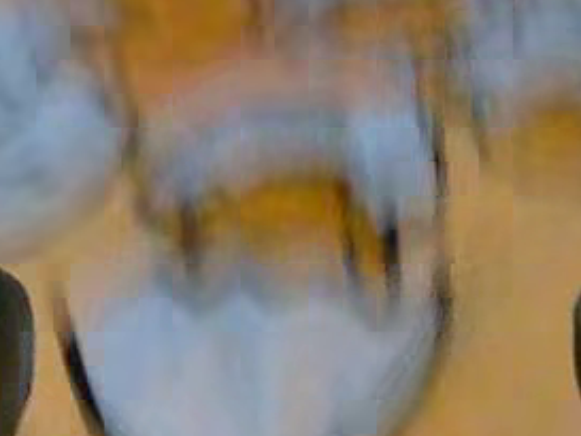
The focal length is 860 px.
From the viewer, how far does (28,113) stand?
0.425 m

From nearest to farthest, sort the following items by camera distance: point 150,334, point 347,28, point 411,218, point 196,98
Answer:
point 150,334, point 411,218, point 196,98, point 347,28

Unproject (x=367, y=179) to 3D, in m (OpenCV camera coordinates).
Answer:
(0.034, -0.016, 0.385)

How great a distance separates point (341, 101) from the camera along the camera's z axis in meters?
0.447

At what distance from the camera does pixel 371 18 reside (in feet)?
1.826

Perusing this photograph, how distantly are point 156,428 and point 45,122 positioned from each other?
20.5 centimetres

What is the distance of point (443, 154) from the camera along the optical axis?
0.408 metres

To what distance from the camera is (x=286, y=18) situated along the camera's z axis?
21.83 inches

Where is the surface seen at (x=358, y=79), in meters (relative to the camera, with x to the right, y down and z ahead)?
(0.037, -0.074, 0.472)

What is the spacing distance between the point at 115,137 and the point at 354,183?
115 mm

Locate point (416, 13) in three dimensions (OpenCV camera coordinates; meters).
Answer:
(0.081, -0.131, 0.566)

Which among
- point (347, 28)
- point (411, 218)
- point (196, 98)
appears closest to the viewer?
point (411, 218)

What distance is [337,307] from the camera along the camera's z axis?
314 mm

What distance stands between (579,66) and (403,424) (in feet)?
0.984

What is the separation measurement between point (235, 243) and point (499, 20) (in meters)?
0.298

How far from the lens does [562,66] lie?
0.497 m

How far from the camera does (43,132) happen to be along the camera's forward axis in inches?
16.09

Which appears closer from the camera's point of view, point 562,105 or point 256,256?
point 256,256

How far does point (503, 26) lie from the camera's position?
549 millimetres

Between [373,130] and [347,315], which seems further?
[373,130]

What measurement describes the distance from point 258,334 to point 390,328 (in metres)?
0.047

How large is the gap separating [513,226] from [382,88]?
5.01 inches

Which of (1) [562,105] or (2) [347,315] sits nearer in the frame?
(2) [347,315]
